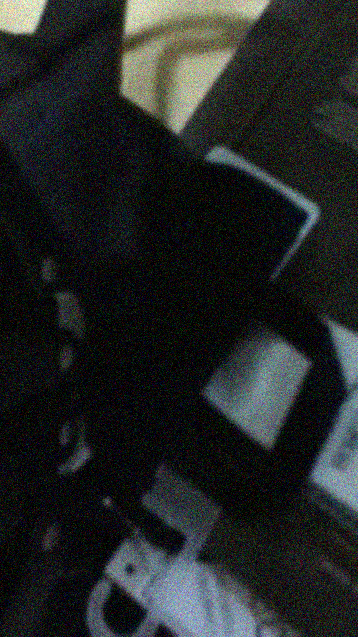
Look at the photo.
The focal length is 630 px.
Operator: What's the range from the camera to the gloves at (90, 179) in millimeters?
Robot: 173 millimetres
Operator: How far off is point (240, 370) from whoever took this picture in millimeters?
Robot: 158 millimetres
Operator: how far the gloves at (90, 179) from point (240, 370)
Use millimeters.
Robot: 67 millimetres
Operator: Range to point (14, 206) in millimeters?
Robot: 107 millimetres
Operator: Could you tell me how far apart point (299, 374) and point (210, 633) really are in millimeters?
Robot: 75 millimetres
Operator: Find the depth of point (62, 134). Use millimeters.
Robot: 179 millimetres
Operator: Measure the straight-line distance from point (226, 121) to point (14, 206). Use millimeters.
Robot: 95 millimetres
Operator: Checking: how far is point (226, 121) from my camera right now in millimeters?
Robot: 182 millimetres
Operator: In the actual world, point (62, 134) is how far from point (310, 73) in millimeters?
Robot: 74 millimetres
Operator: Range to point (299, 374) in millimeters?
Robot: 153 millimetres
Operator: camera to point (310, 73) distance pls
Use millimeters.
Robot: 175 millimetres
